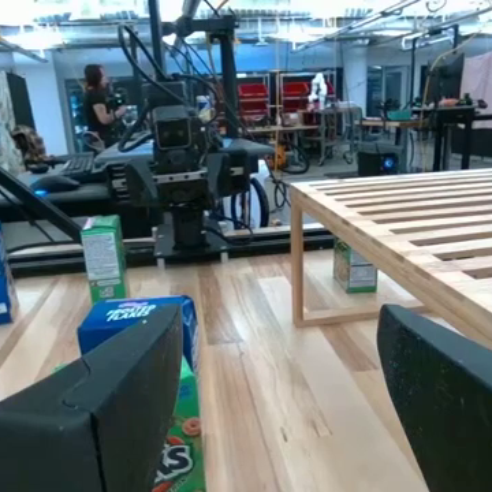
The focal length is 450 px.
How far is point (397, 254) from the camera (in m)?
0.252
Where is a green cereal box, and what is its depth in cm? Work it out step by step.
Position in the image: (101, 231)
Edge pixels: (85, 260), (123, 255)
Apparent size = √((123 - 85)² + (260 - 255)²) = 38 px
Physical size ≈ 4.6 cm
Distance = focal length × physical size / apparent size = 450 × 4.6 / 38 = 54.5 cm
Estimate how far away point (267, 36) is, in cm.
442.0
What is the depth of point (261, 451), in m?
0.338
